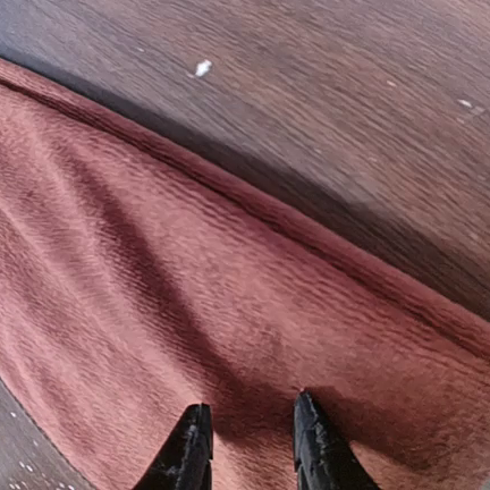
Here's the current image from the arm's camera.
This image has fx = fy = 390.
Q1. how much to move the arm left or right and up or down so it lines up with the rust-brown towel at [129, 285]
A1. left by 35 mm, up by 26 mm

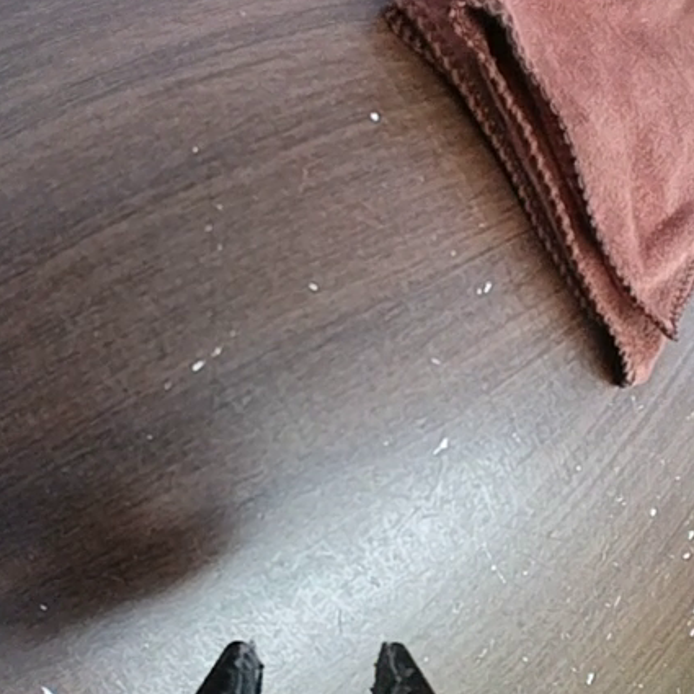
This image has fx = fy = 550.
Q2. how much to move the arm left or right and up or down so it lines up with the brown towel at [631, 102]
A2. right by 120 mm, up by 116 mm

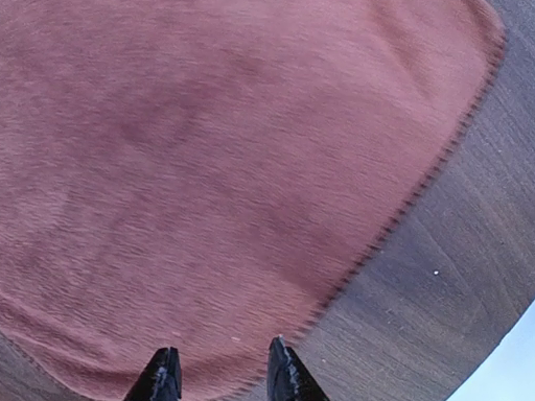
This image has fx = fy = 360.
Q3. how much to move the arm left or right and up or down so it lines up with the brown towel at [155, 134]
A3. left by 27 mm, up by 46 mm

